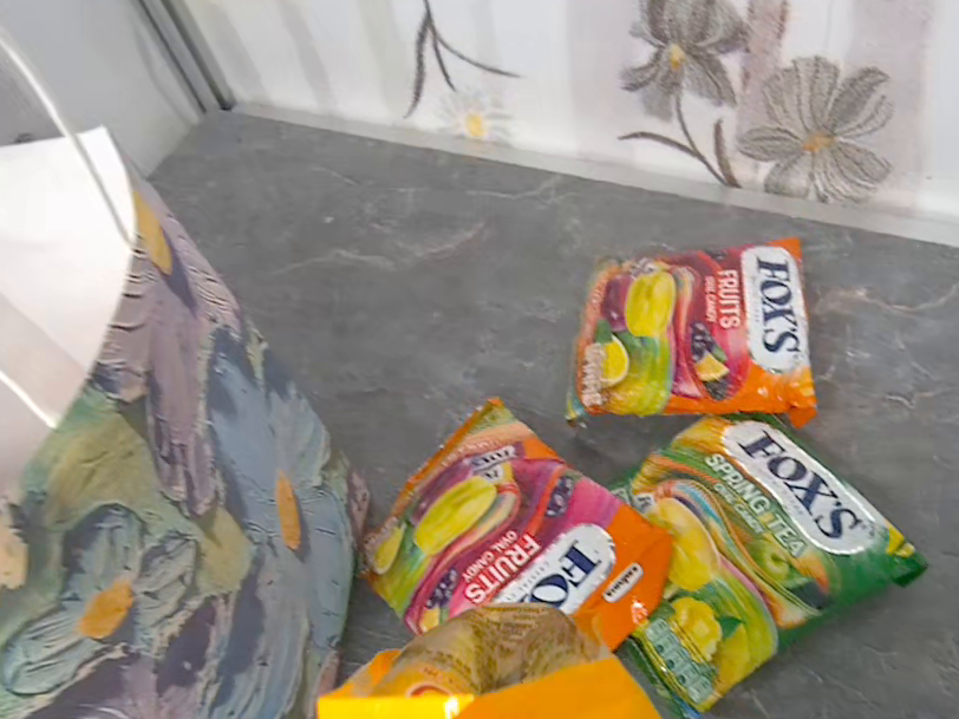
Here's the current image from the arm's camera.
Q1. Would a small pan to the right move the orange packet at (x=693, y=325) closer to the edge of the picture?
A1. no

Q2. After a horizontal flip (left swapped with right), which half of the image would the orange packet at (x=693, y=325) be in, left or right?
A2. left

